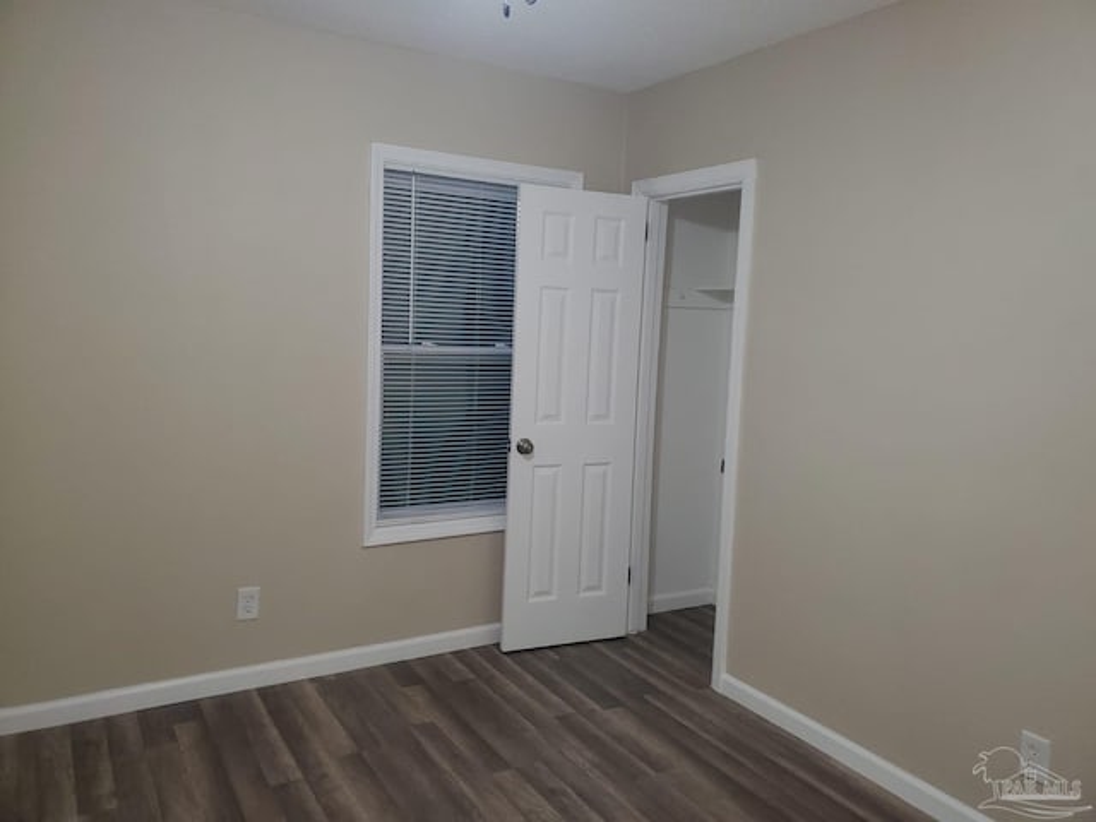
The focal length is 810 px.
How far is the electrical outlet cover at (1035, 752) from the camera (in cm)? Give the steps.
Edges: (1022, 730), (1048, 769)
Actual size ≈ 13.3 cm
Size in pixels = √((1048 - 1022)² + (769 - 730)²) = 47 px
Depth = focal length · actual size / size in pixels = 810 · 13.3 / 47 = 229.2 cm
